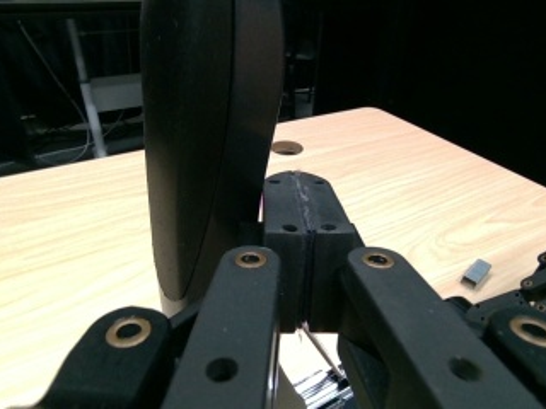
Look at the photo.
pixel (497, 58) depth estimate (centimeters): 104.3
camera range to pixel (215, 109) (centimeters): 8.6
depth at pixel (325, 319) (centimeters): 8.8
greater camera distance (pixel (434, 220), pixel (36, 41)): pixel (36, 41)
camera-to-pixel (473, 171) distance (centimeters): 52.7
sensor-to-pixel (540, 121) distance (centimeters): 98.2
